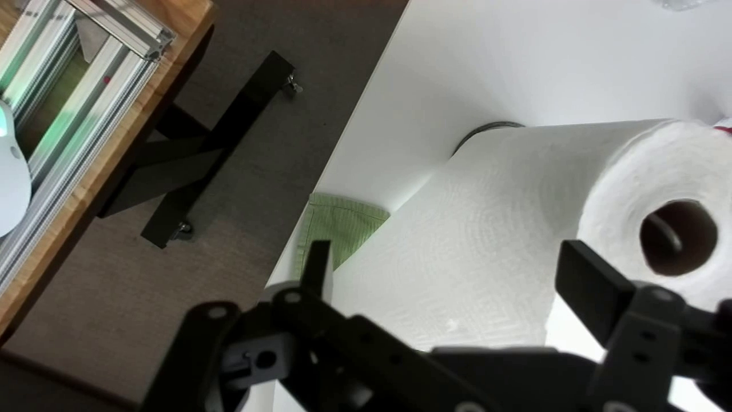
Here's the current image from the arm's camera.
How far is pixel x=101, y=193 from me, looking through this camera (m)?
0.54 meters, roughly.
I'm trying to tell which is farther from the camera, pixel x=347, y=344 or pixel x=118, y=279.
Probably pixel x=118, y=279.
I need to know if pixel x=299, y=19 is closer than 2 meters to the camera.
Yes
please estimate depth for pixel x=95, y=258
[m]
1.35 meters, roughly.
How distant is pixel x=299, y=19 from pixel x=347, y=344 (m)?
I get 1.29 meters.
